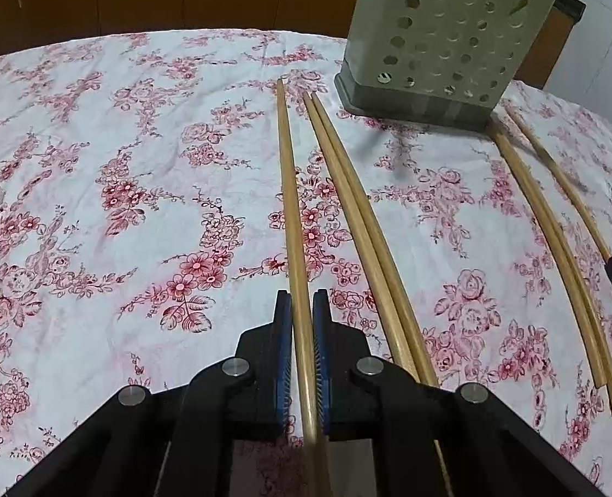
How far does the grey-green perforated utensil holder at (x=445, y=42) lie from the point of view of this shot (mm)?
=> 177
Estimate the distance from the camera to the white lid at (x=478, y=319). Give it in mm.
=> Not in view
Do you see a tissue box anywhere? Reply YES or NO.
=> NO
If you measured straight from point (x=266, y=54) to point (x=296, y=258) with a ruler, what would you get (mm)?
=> 206
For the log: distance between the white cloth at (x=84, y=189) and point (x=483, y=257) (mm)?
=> 219
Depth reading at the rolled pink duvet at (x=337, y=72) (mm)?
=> No rolled pink duvet in this image
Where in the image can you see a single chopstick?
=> (x=289, y=201)
